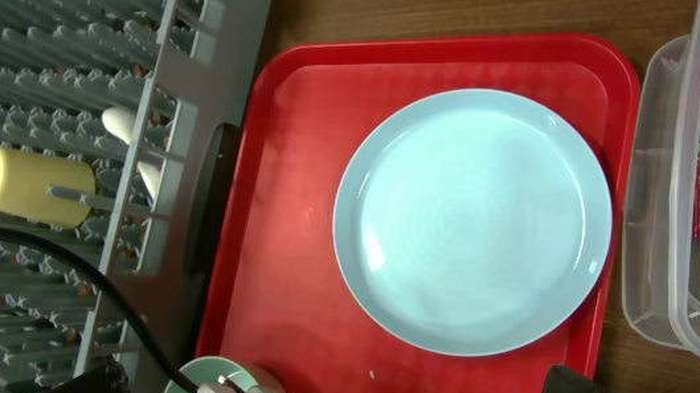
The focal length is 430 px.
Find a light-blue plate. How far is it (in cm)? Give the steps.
Location: (473, 215)
Edges: (334, 222), (610, 222)
Apparent span = 610 - 334 = 276 px
Real span: about 18.5 cm
Depth = focal length * real span / apparent span = 430 * 18.5 / 276 = 28.8 cm
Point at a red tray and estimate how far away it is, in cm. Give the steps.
Location: (384, 392)
Edges: (228, 211), (609, 277)
Apparent span = sqrt((609 - 228)^2 + (277 - 211)^2) = 387 px
Real span: about 29.7 cm
Depth = focal length * real span / apparent span = 430 * 29.7 / 387 = 33.0 cm
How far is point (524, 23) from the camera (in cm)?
31.4
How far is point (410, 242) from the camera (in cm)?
32.3
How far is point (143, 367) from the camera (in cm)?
36.5
